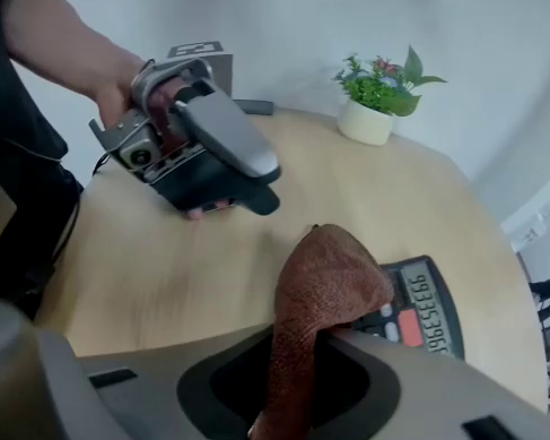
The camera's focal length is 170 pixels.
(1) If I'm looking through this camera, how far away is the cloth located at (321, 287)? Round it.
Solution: 9 centimeters
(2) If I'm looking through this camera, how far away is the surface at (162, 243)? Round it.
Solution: 16 centimeters
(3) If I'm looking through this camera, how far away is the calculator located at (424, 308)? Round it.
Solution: 10 centimeters
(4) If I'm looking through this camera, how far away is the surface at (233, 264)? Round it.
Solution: 15 centimeters
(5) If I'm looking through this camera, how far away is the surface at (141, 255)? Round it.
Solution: 15 centimeters
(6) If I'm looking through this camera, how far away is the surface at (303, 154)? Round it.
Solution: 28 centimeters
